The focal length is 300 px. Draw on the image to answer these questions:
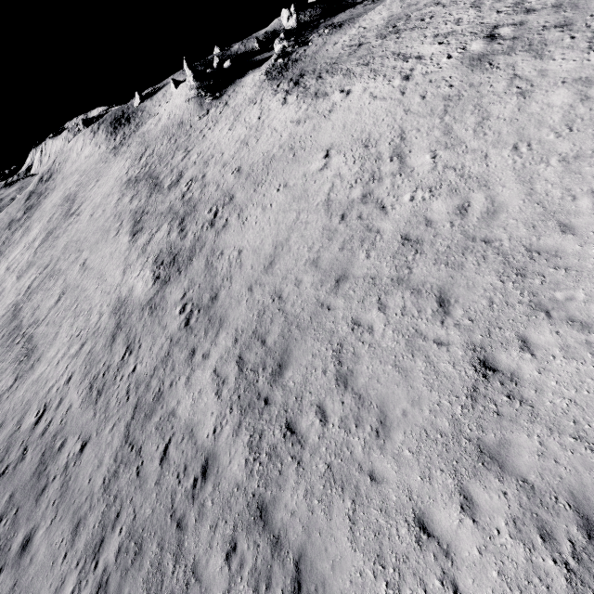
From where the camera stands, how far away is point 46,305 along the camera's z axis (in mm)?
24734

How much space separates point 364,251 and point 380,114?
443 inches

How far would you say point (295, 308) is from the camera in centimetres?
1230

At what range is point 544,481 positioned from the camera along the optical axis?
236 inches

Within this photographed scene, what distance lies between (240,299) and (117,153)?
53.5m

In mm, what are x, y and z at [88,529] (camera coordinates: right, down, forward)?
(-6780, 7565, 9664)

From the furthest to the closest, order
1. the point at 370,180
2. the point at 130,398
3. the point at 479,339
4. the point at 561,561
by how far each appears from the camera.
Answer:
the point at 370,180, the point at 130,398, the point at 479,339, the point at 561,561

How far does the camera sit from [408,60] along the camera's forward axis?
2047 cm

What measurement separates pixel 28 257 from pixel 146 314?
116 feet

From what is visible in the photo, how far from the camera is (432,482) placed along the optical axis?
6.79 metres

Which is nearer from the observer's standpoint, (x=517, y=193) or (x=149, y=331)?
(x=517, y=193)

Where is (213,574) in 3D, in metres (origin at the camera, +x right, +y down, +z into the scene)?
(-2.09, 6.91, 7.41)

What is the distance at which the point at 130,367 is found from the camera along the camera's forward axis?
14531 millimetres

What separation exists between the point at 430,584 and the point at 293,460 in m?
3.89

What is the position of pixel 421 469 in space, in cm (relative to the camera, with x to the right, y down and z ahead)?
(296, 408, 703)

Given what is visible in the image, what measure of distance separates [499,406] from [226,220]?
56.4 feet

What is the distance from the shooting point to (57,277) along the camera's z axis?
28.2 meters

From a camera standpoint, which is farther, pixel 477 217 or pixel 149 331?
pixel 149 331

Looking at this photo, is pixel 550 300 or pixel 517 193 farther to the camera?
pixel 517 193

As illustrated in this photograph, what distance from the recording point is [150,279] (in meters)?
19.1

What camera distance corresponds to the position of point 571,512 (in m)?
5.55

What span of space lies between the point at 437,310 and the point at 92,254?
96.5 feet

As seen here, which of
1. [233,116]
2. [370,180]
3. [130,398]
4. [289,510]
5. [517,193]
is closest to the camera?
[289,510]
